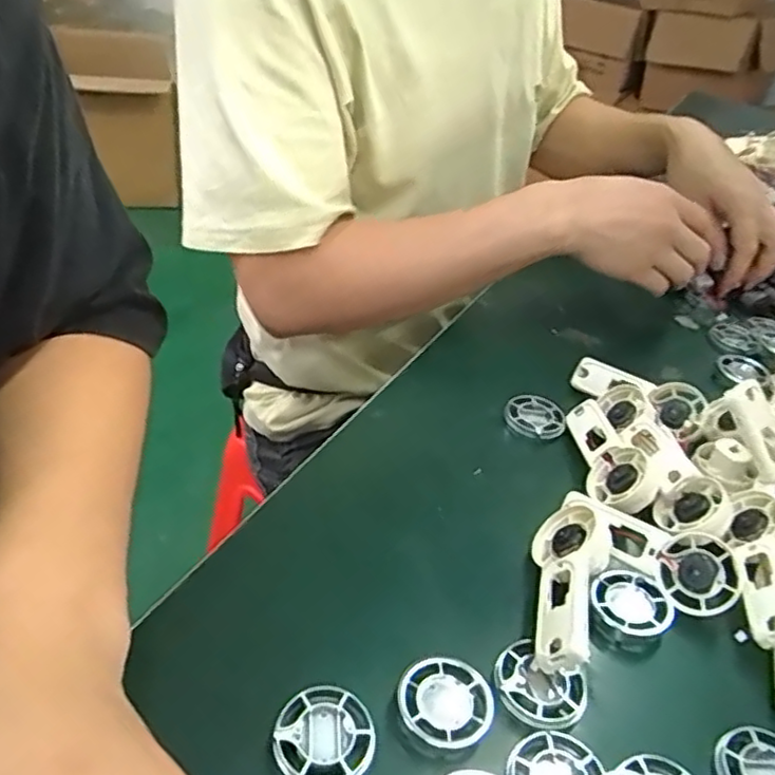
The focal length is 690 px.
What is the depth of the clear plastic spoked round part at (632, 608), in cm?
34.4
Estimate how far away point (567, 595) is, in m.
0.32
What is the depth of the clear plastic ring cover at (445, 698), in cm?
28.9
